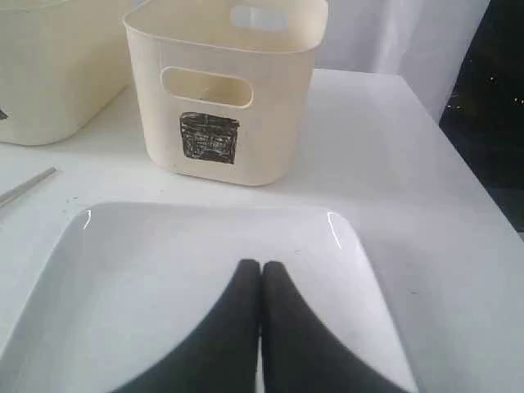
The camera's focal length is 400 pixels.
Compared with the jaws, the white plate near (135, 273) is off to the left.
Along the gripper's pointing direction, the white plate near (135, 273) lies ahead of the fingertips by 7.0 in.
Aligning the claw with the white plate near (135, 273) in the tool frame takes 3.8 in left and 4.4 in down.
